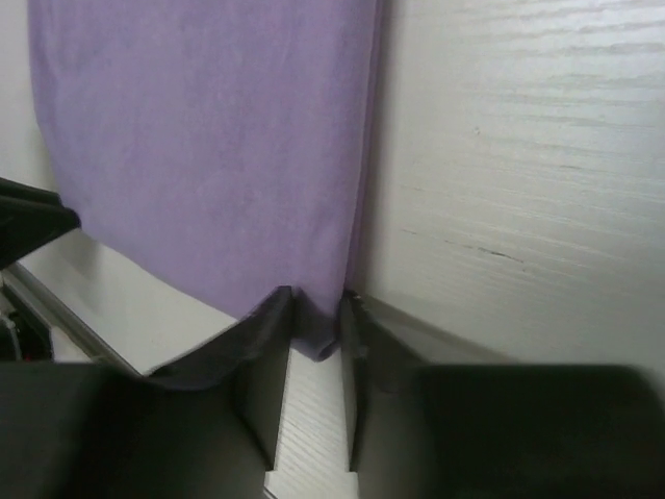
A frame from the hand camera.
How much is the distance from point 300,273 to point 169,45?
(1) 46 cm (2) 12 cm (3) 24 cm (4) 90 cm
(2)
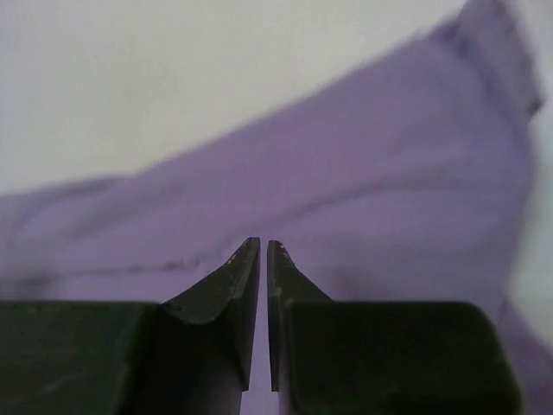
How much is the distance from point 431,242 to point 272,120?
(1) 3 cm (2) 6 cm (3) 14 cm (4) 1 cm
(3)
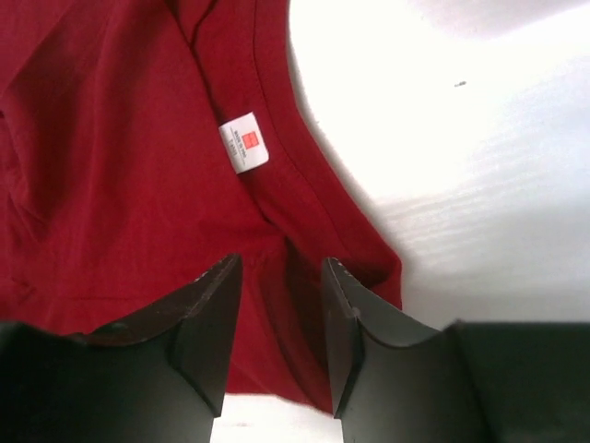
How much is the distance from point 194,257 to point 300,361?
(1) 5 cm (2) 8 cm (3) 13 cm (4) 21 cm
(2)
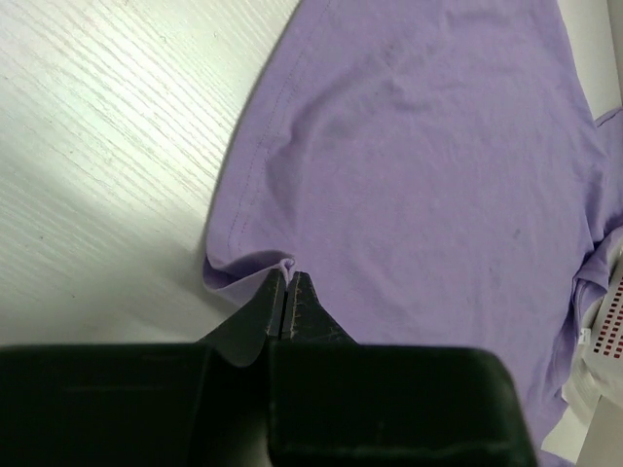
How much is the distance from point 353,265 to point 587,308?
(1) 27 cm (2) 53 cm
(2)
